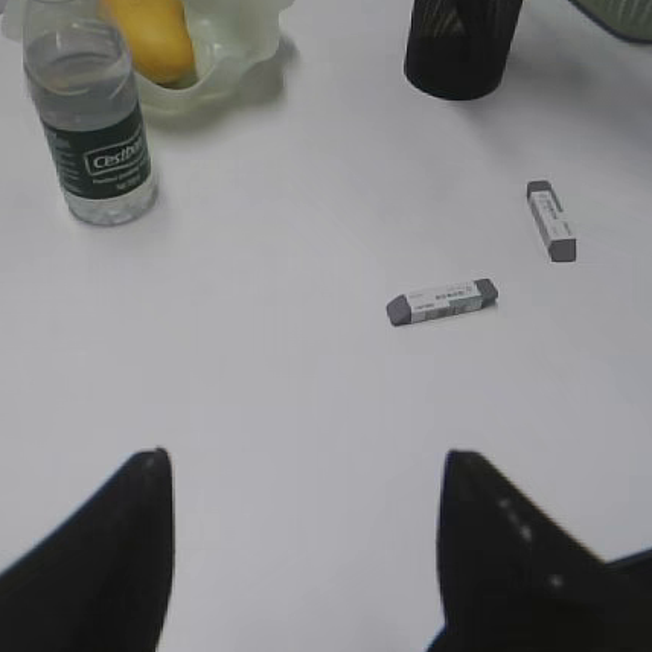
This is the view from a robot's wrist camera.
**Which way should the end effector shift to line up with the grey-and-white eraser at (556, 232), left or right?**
Right

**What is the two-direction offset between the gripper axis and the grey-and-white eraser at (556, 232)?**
Right by 16.4cm, down by 5.5cm

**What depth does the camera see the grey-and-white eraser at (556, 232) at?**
About 47.3cm

